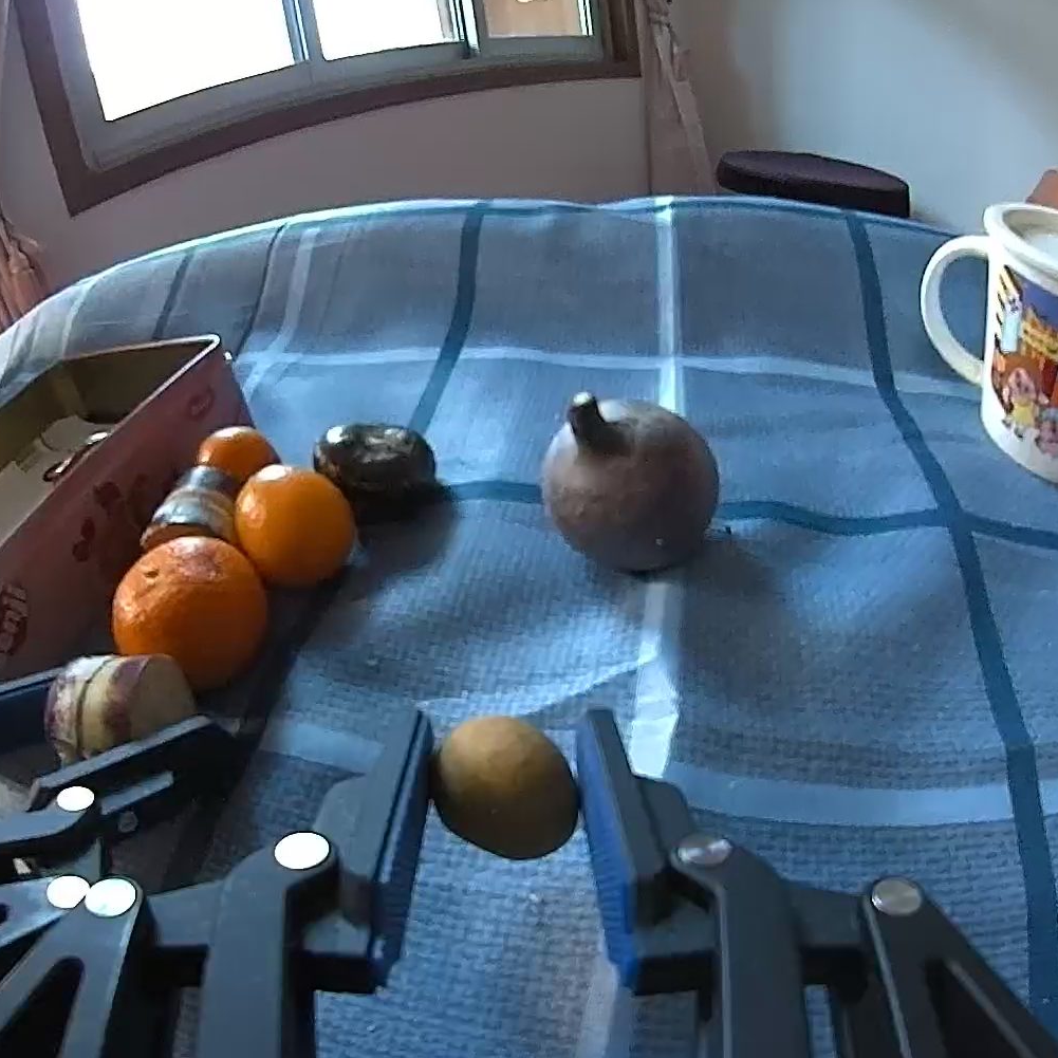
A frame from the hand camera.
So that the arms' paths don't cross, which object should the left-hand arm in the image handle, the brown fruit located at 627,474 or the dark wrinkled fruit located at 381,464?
the dark wrinkled fruit
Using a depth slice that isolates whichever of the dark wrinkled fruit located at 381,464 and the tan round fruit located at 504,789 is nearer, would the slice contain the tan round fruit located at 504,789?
yes
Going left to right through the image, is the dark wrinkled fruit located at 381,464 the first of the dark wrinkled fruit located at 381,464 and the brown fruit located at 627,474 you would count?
yes
